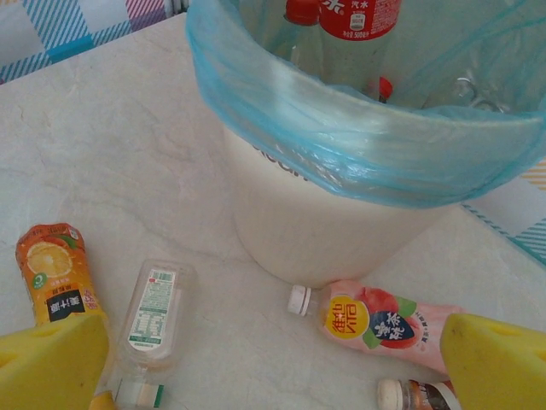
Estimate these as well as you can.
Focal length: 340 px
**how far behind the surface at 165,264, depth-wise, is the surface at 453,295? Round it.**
Estimated 7 centimeters.

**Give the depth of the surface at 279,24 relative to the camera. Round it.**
Maybe 32 centimeters.

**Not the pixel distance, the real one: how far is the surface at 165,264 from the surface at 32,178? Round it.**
~25 centimeters

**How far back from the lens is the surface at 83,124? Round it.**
Around 51 centimeters.

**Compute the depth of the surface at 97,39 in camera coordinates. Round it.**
About 67 centimeters.

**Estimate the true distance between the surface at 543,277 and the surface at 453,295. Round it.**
That's roughly 14 centimeters.

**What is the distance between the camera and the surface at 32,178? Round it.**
Somewhere near 45 centimeters.

